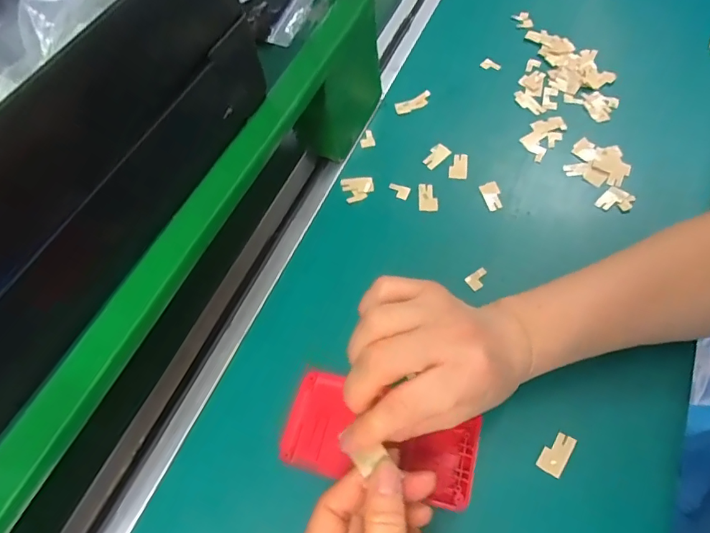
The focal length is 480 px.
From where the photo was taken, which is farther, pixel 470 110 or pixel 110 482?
pixel 470 110

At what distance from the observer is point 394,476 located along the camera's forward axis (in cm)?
23.3

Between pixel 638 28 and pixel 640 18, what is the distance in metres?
0.019

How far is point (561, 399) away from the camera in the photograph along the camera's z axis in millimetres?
370

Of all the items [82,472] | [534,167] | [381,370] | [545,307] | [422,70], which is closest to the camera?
[381,370]

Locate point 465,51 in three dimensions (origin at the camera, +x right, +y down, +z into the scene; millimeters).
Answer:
(114, -220, 487)

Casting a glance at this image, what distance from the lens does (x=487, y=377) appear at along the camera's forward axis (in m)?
0.230

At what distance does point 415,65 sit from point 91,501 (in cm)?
43.9

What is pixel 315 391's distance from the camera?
332 mm

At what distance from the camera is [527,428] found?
0.368m

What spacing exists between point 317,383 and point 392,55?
1.184 feet

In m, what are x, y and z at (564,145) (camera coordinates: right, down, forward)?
(0.189, -0.108, 0.420)

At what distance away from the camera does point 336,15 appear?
372 millimetres

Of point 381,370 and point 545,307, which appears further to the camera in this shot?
point 545,307

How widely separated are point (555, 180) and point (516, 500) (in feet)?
0.850

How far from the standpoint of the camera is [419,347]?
0.232 m

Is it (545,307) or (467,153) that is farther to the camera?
(467,153)

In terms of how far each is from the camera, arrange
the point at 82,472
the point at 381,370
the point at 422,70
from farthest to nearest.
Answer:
1. the point at 422,70
2. the point at 82,472
3. the point at 381,370

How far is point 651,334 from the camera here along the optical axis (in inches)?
11.74

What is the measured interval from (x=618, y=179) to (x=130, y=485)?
1.413ft

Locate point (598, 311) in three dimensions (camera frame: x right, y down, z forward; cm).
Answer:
(15.0, 2.8, 28.5)

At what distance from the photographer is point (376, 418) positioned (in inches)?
8.99

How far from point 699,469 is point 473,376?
0.879 feet
